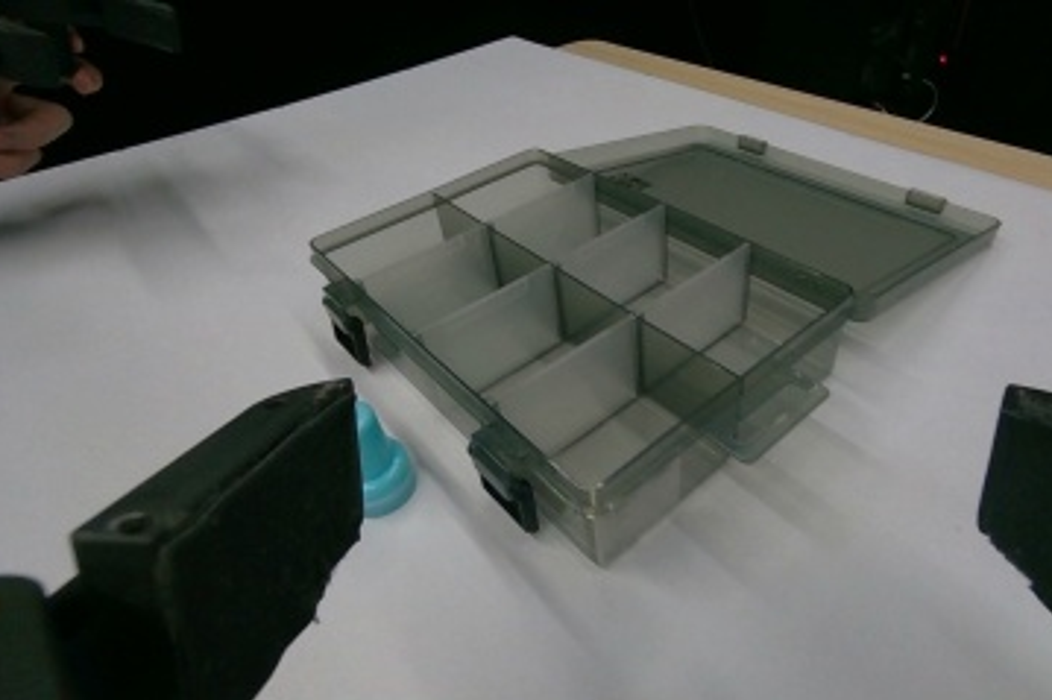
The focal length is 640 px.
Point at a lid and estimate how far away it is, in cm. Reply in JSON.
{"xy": [877, 232], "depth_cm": 32.6}
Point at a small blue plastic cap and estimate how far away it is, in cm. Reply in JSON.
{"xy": [388, 475], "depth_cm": 21.5}
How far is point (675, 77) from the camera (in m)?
0.602
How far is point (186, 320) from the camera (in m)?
0.320
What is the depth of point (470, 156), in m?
0.447
